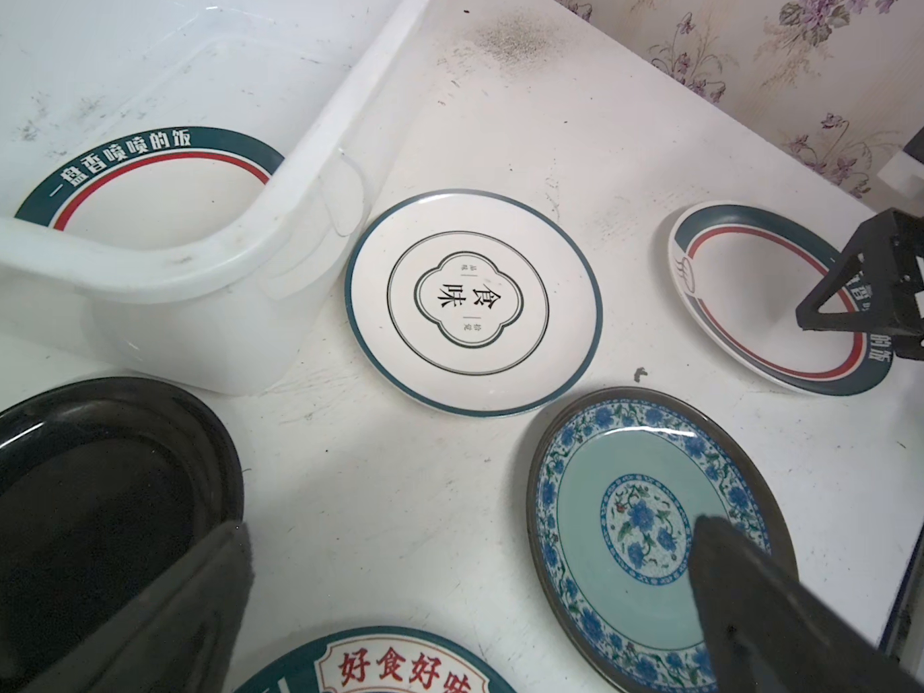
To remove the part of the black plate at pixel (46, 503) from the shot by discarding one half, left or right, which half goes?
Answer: Left.
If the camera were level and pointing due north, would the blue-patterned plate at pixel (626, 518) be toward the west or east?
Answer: East.
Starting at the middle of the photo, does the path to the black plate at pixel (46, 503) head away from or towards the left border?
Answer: Towards.
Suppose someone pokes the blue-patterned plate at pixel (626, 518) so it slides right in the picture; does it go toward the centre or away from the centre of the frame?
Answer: Away from the centre.
